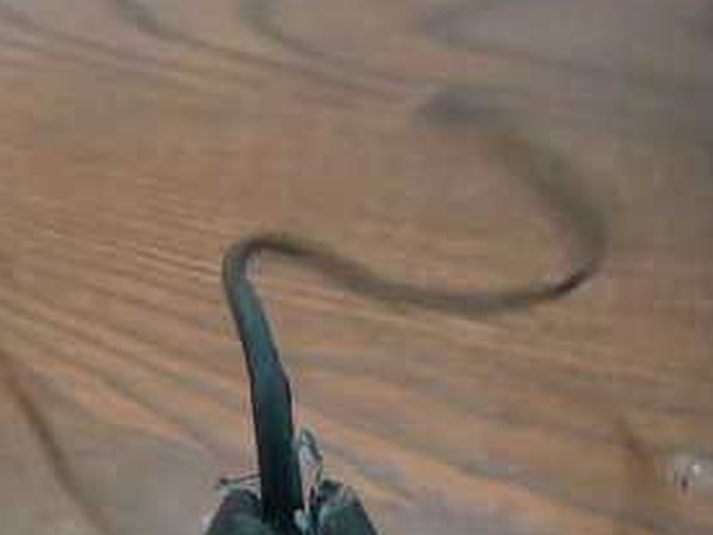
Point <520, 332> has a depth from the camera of 386 millimetres.
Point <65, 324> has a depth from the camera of 430 millimetres.
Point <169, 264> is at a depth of 430 millimetres.
